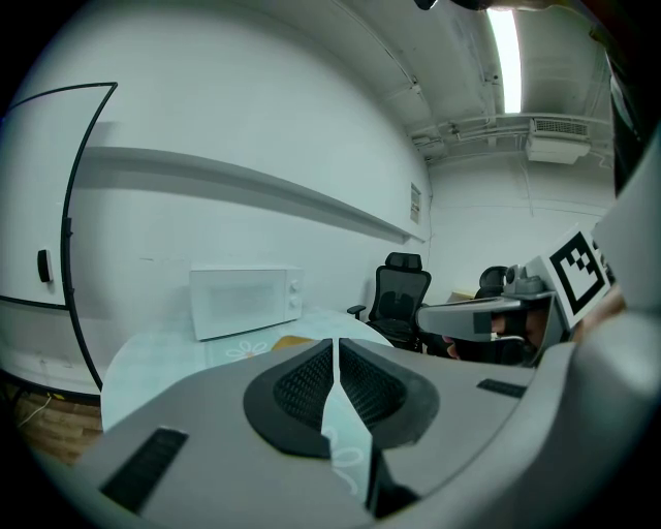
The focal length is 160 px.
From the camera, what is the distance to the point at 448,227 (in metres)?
2.246

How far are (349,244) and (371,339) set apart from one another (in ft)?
3.112

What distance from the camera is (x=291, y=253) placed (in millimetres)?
1044

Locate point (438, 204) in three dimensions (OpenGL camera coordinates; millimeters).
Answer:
(1886, 1065, -2365)

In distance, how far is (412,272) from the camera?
4.386ft

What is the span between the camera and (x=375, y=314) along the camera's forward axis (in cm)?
142.0

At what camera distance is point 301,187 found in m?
0.896

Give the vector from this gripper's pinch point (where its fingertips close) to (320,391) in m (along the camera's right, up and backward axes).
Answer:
(-0.015, -0.029, 0.025)

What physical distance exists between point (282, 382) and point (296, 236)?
1051 millimetres

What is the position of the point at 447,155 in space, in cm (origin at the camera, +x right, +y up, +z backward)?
(205.9, 193.7, -207.1)

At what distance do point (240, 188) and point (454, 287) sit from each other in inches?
116.44

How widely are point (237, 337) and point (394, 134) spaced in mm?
2455

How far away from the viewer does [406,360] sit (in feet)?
0.233

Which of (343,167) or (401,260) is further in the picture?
(401,260)

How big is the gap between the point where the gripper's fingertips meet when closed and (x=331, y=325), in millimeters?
641

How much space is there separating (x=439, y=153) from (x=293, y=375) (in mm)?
3413

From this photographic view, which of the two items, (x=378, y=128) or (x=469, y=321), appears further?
(x=378, y=128)

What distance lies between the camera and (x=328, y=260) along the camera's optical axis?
127.3 centimetres

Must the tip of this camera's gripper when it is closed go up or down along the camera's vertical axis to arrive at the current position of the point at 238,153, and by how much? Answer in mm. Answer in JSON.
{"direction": "up", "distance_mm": 601}

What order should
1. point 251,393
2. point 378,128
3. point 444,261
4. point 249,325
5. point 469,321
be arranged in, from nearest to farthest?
1. point 251,393
2. point 469,321
3. point 249,325
4. point 378,128
5. point 444,261

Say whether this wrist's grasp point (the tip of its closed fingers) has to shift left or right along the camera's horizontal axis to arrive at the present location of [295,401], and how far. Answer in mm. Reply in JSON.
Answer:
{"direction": "left", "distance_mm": 27}

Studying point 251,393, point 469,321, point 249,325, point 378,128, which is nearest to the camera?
point 251,393

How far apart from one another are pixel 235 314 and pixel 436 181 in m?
3.396

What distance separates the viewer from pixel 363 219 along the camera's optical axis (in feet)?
4.929

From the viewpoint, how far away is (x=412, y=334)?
43.16 inches

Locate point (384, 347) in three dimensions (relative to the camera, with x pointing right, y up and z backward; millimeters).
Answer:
(33, -53, -89)
